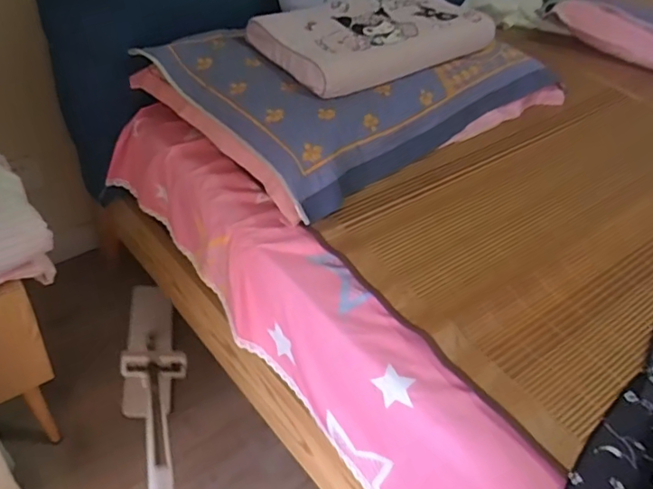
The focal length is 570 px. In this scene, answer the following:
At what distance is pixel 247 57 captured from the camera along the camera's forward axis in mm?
997

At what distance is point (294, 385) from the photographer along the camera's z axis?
879 millimetres

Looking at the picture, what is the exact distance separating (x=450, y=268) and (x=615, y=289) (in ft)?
0.774

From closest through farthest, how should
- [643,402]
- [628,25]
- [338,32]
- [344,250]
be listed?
[643,402] < [344,250] < [338,32] < [628,25]

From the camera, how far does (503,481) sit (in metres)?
0.630

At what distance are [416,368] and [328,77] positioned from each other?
19.11 inches

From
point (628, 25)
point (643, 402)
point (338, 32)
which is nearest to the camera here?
point (643, 402)

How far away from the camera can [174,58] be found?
3.182ft

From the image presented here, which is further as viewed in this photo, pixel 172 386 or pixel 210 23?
pixel 172 386

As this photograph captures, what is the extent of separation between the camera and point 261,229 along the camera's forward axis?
854mm

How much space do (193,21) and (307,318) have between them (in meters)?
0.610

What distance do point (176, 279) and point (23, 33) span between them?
1.914 feet

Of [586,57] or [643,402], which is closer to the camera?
[643,402]

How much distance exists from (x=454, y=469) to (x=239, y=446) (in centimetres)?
61.9

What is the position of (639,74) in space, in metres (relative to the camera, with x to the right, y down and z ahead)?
(0.708, -0.386, 1.337)

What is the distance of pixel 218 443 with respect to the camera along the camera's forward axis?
117.1 centimetres

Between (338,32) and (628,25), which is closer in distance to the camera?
(338,32)

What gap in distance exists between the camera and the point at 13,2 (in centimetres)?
106.6

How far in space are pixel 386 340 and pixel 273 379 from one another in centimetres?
26.3

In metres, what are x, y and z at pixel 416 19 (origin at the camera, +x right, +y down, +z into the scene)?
(0.167, -0.419, 1.069)

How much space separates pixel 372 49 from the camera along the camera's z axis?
3.236 ft

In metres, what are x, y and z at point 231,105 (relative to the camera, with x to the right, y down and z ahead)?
(-0.152, -0.223, 0.899)

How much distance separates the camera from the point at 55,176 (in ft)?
4.085
